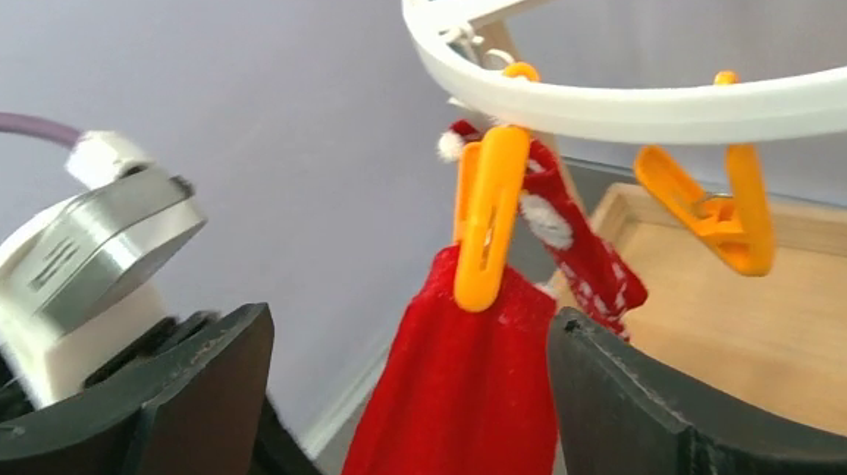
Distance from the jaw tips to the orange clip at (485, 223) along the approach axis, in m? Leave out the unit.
0.052

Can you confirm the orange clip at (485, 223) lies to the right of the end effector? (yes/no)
Yes.

